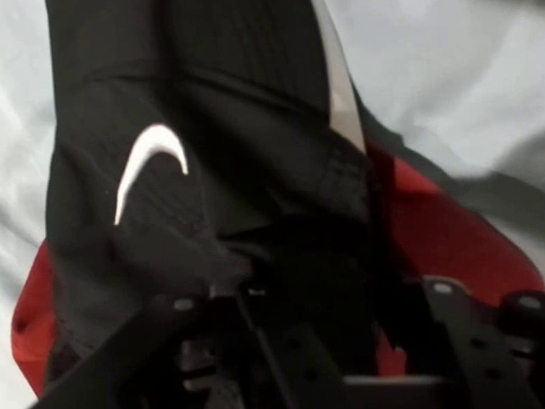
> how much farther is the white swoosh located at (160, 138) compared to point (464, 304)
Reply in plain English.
Along the optical axis, the white swoosh located at (160, 138) is offset behind point (464, 304) by 1.0 inches.
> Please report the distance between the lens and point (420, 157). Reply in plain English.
The scene depth at point (420, 157) is 7.0 inches.
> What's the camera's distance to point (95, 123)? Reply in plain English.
As far as I can tell, point (95, 123) is 6.5 inches from the camera.
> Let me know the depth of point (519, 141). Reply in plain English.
The picture puts point (519, 141) at a depth of 6.6 inches.
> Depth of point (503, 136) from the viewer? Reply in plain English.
The depth of point (503, 136) is 6.6 inches.
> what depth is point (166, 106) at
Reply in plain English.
The distance between the lens and point (166, 106) is 5.9 inches.
